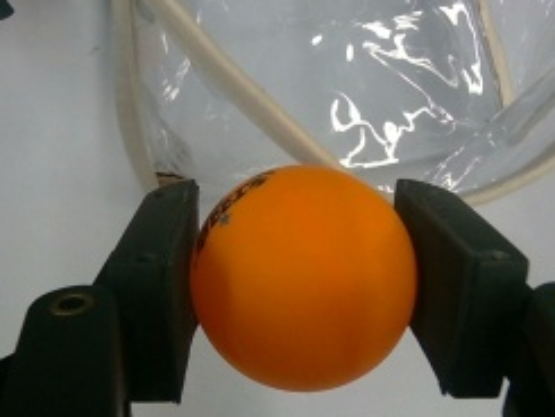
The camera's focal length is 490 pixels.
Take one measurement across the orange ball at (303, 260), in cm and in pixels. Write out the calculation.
Real size ≈ 4.4 cm
Edges: (303, 166), (303, 390)
Size in the image = 390 − 166 = 224 px
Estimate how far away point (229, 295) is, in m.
0.089
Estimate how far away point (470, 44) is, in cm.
32.7
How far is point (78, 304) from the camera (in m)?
0.075
